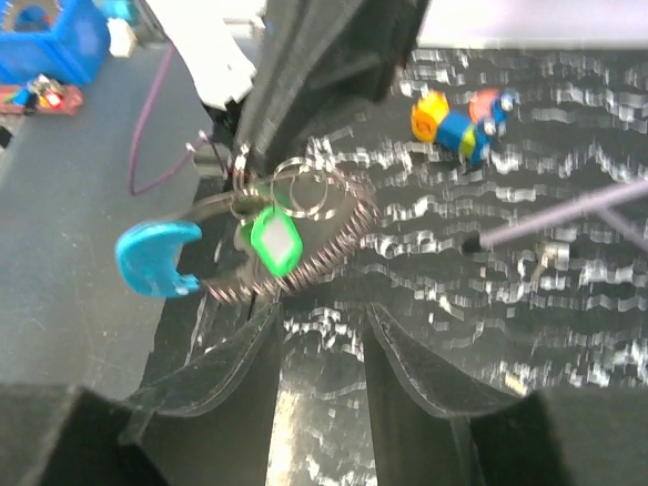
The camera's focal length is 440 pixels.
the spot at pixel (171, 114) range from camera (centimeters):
74.4
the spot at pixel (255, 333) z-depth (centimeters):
11.1
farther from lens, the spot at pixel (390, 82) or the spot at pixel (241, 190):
spot at pixel (390, 82)
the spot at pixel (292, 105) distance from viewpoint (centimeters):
15.8
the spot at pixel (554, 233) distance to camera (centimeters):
56.0
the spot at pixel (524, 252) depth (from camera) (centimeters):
55.5
